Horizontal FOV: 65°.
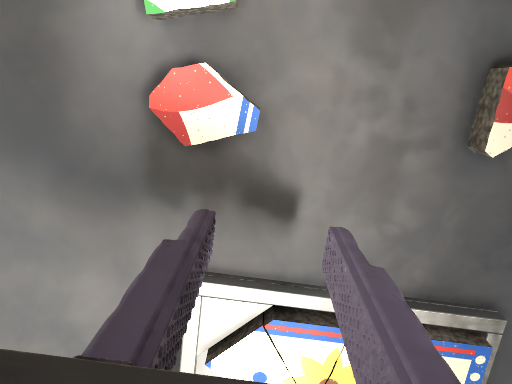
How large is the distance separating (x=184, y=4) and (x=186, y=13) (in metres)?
0.012

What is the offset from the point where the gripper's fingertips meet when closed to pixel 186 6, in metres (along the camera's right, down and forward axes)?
(-0.042, -0.117, -0.008)

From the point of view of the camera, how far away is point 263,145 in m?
0.238

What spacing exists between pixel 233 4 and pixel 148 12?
1.70 inches

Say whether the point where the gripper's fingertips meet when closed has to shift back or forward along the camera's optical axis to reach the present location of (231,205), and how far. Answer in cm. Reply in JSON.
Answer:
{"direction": "forward", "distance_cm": 4.2}

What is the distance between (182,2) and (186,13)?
12mm

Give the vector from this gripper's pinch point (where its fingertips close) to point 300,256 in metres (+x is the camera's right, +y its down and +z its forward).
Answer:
(0.022, 0.017, 0.050)

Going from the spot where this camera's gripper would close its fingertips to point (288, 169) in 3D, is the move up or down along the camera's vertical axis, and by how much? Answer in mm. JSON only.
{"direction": "up", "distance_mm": 39}

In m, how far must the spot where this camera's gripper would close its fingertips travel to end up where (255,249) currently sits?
0.052

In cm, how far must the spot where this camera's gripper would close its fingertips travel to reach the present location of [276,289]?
5.6

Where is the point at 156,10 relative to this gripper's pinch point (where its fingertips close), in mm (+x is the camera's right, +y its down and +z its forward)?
(-57, -116, -7)

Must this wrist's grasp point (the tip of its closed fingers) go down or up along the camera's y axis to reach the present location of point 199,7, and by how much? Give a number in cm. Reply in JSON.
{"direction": "up", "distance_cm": 11.7}

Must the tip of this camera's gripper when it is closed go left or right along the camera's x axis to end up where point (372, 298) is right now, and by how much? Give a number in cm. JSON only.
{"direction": "right", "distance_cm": 3.2}

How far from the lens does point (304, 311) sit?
25.2cm

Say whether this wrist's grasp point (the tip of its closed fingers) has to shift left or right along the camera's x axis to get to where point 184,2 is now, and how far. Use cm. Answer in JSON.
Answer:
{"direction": "left", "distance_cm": 4.3}

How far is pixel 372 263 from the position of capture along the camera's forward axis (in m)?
0.257

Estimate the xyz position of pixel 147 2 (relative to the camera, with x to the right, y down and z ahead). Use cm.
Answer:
(-5.4, -9.5, 19.9)

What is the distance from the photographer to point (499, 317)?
250 millimetres

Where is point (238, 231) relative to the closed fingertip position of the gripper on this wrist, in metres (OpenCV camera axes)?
(-0.018, 0.000, 0.047)

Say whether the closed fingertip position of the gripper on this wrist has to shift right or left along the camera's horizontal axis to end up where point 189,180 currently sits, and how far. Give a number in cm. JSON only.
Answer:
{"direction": "left", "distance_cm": 4.8}
